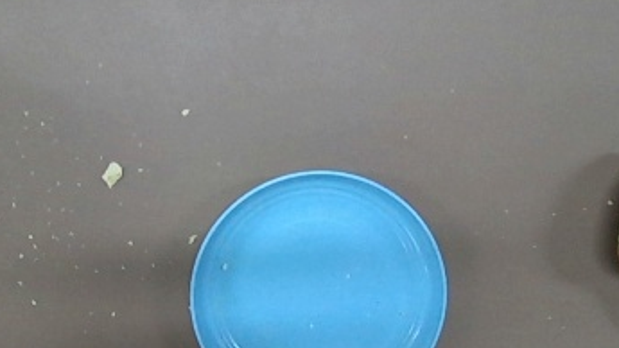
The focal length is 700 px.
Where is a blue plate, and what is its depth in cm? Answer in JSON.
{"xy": [318, 293], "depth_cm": 55.7}
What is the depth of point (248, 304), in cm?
55.7
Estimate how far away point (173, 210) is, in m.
0.552
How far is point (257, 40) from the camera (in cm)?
53.4
